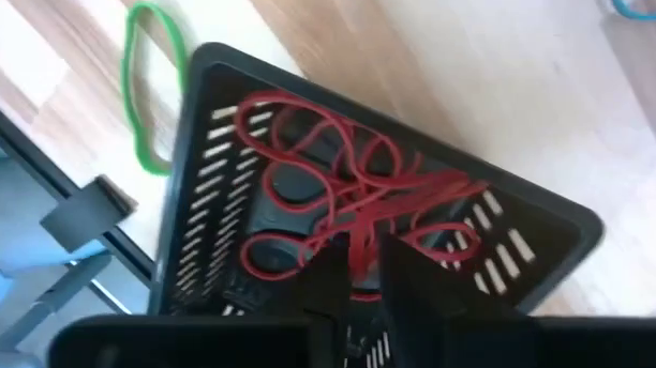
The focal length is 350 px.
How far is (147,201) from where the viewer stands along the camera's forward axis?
0.606ft

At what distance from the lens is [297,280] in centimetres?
7.2

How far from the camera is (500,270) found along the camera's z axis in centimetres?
11.3

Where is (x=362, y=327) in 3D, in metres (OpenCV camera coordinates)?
(0.019, 0.077, 0.186)

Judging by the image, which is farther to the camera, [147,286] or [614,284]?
[147,286]

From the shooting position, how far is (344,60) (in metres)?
0.13

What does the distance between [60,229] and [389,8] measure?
8.21 inches

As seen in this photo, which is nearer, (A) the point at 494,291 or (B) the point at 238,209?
(A) the point at 494,291

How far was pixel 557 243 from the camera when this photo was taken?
0.304ft

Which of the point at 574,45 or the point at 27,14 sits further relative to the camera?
the point at 27,14

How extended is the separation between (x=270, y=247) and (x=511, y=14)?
0.14 metres

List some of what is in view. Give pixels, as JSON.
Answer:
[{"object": "green band", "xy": [148, 87]}]

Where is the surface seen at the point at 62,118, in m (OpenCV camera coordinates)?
(-0.131, -0.033, 0.173)

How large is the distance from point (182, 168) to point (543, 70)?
0.408ft

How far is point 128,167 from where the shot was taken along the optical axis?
6.99 inches

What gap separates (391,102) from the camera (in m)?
0.14

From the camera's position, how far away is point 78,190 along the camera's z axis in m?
0.18

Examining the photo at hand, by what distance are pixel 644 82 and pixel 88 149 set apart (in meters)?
0.24
